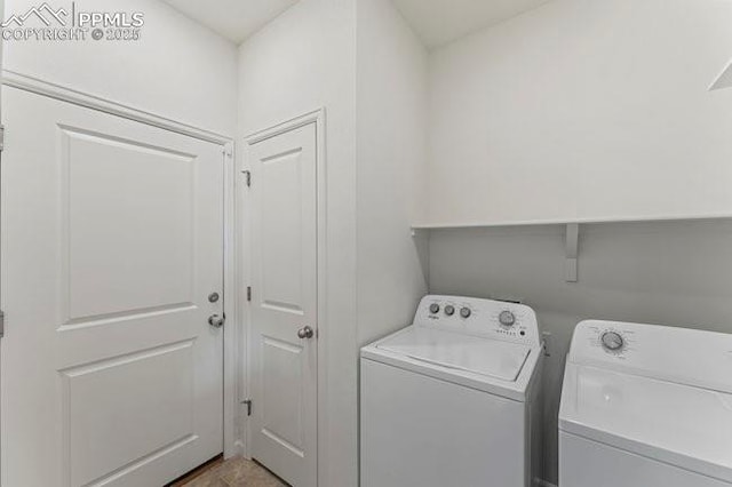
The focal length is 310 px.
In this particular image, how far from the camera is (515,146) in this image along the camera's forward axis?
174 cm

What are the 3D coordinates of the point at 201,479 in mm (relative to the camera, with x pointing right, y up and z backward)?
(-919, -1322, -1730)

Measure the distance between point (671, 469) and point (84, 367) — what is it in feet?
6.91

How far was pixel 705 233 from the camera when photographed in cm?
128

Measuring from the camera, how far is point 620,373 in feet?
3.90

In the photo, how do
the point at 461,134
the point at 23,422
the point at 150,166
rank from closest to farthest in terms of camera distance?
the point at 23,422, the point at 150,166, the point at 461,134

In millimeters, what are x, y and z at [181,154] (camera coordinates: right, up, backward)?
(-1028, 494, -1722)

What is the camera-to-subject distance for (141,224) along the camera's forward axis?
156cm

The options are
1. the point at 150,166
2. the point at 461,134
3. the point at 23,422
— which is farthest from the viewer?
the point at 461,134

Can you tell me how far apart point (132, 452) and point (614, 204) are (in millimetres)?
2629

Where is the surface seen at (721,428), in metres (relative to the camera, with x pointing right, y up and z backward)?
(0.97, -0.51, -0.85)

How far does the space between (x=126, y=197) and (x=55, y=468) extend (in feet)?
3.93

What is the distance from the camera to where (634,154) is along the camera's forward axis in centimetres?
142

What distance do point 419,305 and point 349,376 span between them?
614mm

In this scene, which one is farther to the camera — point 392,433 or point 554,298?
point 554,298

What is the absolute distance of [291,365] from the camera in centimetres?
170

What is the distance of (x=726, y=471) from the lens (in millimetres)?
695

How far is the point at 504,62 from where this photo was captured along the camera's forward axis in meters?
1.77

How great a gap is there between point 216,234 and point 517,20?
2.13 meters

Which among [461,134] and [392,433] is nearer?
[392,433]

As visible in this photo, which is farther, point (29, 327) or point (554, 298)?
point (554, 298)

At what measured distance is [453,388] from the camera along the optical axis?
1.12m

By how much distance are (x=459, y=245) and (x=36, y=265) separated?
2.04m
